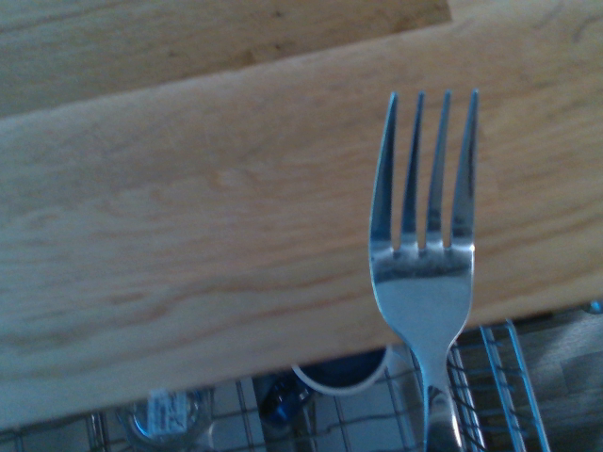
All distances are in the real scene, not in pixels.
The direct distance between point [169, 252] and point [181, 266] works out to 0.008 meters.
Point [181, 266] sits 0.261 meters from the camera.
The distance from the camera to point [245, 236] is 0.263 meters.
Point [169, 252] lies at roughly 0.262 meters from the camera.
